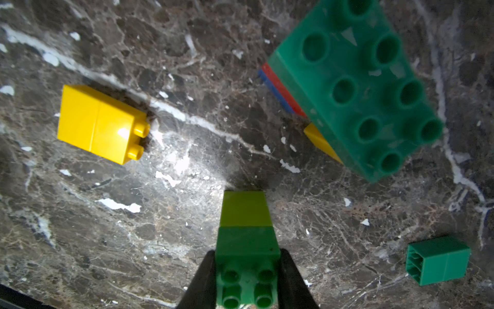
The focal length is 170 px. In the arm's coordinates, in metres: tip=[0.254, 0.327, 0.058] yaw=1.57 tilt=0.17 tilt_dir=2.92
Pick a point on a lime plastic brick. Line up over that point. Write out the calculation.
Lime plastic brick: at (244, 210)
Where the gripper would land: (245, 257)
Gap right in the image ≈ 0.000 m
Gap up in the image ≈ 0.013 m
Image right, in the arm's axes = (cos(yaw), sin(yaw)) = (cos(1.57), sin(1.57)) = (0.001, 1.000)
Image up, in the arm's axes = (-sin(yaw), cos(yaw)) = (-1.000, 0.001)
Move = gap right × image right + gap up × image up = 0.000 × (0.001, 1.000) + 0.013 × (-1.000, 0.001) = (-0.013, 0.000) m
Goal = tip + move = (0.254, 0.327) + (-0.013, 0.000) = (0.241, 0.327) m
Length of the move = √((-0.013)² + 0.000²) = 0.013 m
Already lined up (within 0.02 m)? 0.013 < 0.02, so yes
